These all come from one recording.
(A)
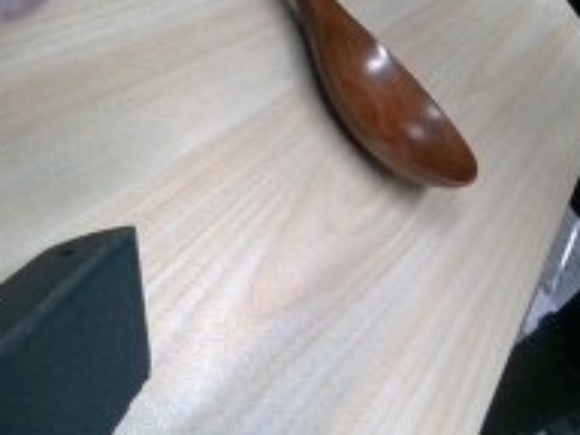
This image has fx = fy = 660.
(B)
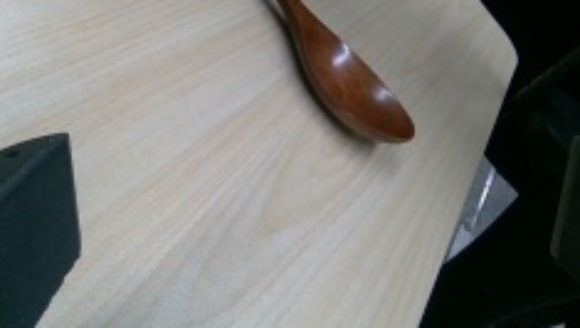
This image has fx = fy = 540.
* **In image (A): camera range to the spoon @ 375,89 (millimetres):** 194
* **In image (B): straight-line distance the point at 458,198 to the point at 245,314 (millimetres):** 148
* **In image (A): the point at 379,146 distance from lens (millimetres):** 188
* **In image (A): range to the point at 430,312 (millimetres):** 183
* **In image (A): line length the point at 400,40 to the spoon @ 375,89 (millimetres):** 57
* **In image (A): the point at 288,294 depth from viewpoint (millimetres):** 155
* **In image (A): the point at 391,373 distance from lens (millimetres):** 163
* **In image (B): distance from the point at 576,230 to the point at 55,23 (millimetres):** 146
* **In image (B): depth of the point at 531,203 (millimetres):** 401
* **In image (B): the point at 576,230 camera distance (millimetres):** 95
